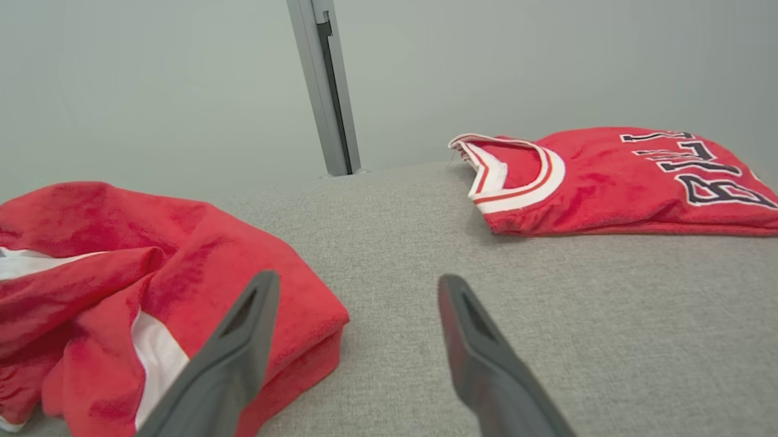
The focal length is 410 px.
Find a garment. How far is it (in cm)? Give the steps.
Position in the image: (613, 178)
Opposite edges: (474, 181), (761, 181)
Size in the image = 761 - 474 = 287 px
Real size: about 21.2 cm
Depth = focal length * real size / size in the image = 410 * 21.2 / 287 = 30.3 cm
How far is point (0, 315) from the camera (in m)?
0.202
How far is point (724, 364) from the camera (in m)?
0.197
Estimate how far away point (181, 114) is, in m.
0.709
